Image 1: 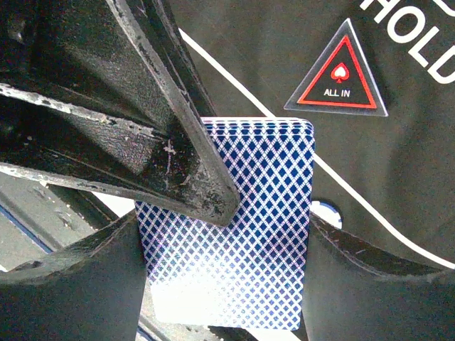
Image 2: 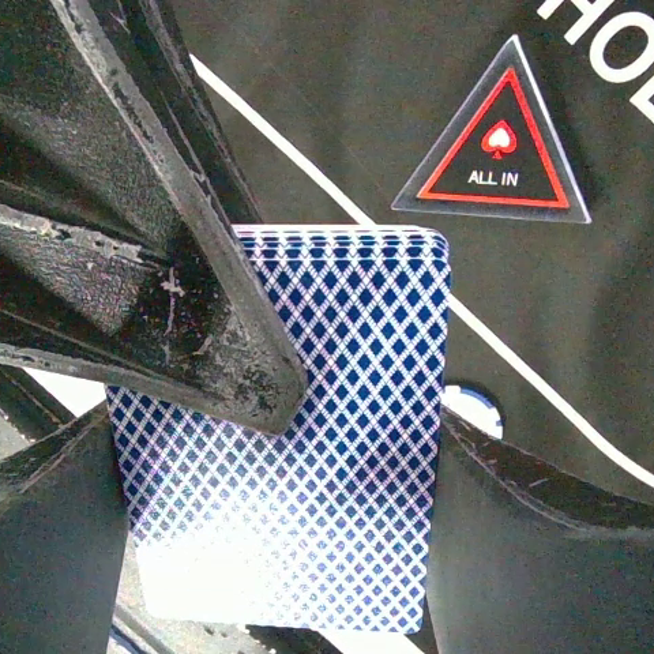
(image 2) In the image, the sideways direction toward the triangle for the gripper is right.
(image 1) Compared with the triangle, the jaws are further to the left in the image.
